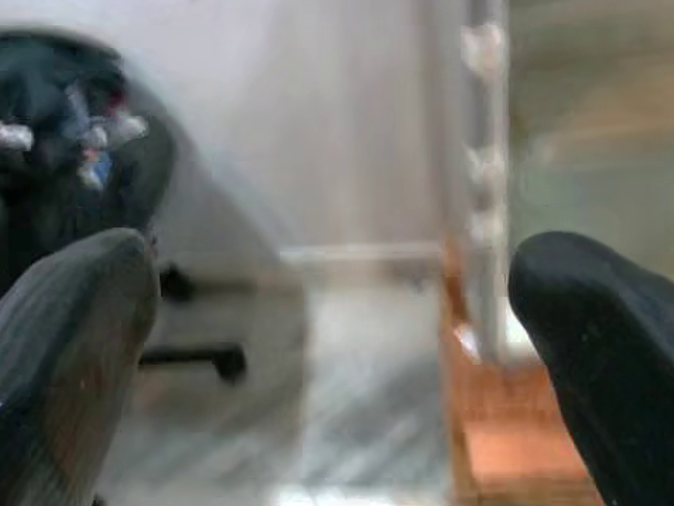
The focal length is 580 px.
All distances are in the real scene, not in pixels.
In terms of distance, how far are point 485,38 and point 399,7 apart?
0.43 m

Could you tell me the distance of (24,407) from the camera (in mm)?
58

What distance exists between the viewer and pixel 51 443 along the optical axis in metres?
0.06

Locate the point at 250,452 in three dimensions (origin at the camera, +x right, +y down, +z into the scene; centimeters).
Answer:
(-14.0, 32.3, 94.0)

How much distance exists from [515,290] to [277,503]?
0.86 m

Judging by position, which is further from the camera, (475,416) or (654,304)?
(475,416)

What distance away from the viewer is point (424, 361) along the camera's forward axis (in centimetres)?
102.3

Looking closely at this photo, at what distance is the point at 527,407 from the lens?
82.5 cm

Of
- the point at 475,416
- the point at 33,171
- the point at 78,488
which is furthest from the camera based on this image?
the point at 475,416

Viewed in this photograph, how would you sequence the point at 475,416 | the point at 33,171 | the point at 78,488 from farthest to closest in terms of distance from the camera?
the point at 475,416, the point at 33,171, the point at 78,488

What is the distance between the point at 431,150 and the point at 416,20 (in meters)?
0.22

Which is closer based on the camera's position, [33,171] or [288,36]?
[33,171]

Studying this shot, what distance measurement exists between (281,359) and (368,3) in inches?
25.14

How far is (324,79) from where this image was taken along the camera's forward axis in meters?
0.96

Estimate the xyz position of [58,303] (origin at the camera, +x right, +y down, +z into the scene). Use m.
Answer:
(-0.034, 0.006, 0.068)

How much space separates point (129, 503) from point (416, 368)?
51.3 cm

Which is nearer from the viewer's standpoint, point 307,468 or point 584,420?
point 584,420

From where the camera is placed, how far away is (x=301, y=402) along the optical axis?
100.1cm

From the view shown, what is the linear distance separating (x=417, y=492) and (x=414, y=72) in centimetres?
64.5

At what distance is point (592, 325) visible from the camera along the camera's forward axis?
0.08 m

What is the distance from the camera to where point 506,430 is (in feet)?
2.74

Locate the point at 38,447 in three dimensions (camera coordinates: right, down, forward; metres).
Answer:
(-0.032, 0.021, 0.061)

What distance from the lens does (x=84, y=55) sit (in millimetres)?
904
